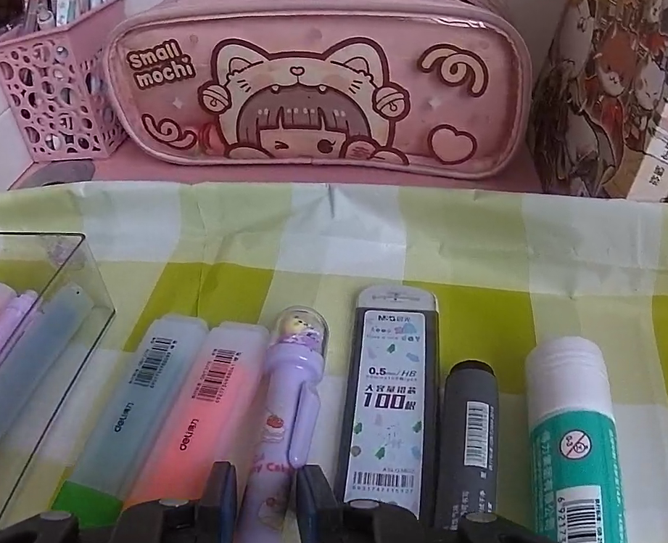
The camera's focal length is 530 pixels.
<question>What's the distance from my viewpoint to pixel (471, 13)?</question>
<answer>Around 9.2 inches</answer>
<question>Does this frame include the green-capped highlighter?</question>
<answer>Yep</answer>
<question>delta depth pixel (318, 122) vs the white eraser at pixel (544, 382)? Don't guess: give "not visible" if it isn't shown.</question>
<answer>not visible</answer>
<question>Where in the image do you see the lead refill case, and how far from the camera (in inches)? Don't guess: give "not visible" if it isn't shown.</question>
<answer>(392, 400), 7.2 inches</answer>
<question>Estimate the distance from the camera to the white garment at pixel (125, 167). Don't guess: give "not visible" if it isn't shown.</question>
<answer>not visible</answer>
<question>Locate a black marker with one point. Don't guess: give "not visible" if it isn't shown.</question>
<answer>(468, 436)</answer>
